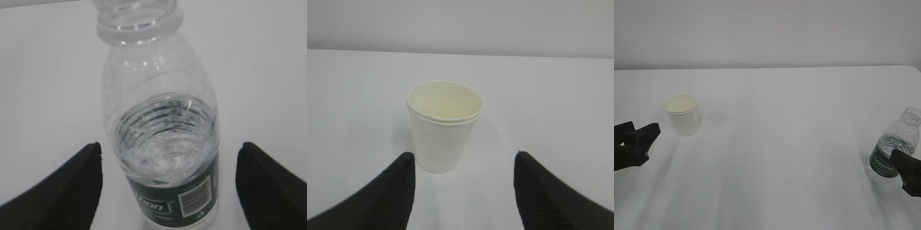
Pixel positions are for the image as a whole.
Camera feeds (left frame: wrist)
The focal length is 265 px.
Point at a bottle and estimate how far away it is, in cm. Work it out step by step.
Position in the image: (162, 84)
Endpoints: (103, 109), (215, 99)
Apparent size = sqrt((215 - 103)^2 + (109 - 99)^2) = 112 px
Physical size ≈ 12.6 cm
Distance = focal length * physical size / apparent size = 265 * 12.6 / 112 = 29.8 cm
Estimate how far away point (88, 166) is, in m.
0.102
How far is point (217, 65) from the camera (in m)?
0.325
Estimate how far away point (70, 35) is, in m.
0.439
